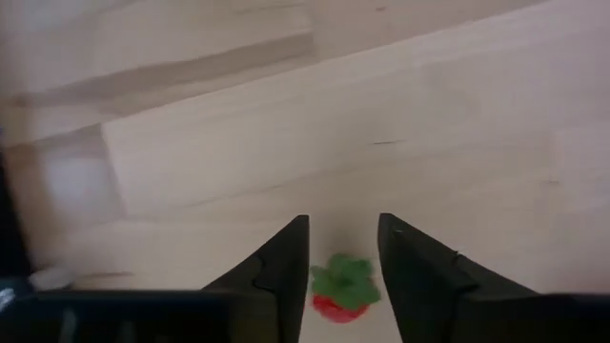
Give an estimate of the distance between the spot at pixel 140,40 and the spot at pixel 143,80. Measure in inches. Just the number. 0.7
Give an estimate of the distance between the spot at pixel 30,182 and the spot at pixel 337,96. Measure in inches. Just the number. 5.9
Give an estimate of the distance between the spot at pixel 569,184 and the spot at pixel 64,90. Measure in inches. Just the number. 8.6
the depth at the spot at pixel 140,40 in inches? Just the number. 5.2
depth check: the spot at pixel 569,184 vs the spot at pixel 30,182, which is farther spot at pixel 30,182
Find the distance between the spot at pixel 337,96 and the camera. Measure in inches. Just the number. 5.0
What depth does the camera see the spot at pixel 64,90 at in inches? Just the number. 5.5
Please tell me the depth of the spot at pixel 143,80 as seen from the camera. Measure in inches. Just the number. 5.3
